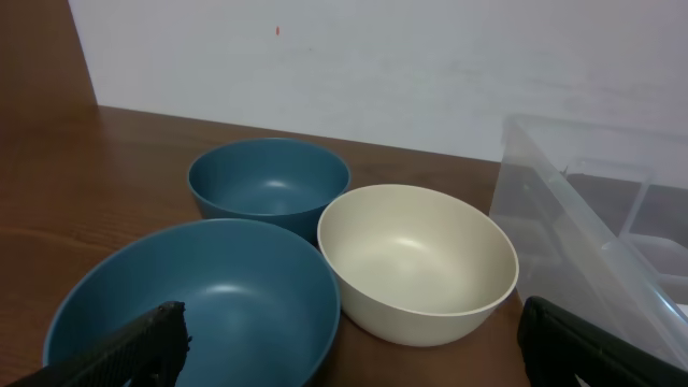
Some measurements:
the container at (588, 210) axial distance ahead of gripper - 12.9 cm.
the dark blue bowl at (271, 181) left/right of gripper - Left.
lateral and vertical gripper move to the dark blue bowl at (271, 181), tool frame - 9.7 cm left; 11.1 cm down.
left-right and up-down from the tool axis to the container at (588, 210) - 15.9 cm right; 3.7 cm down.
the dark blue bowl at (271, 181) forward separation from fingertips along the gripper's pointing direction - 34.2 cm.
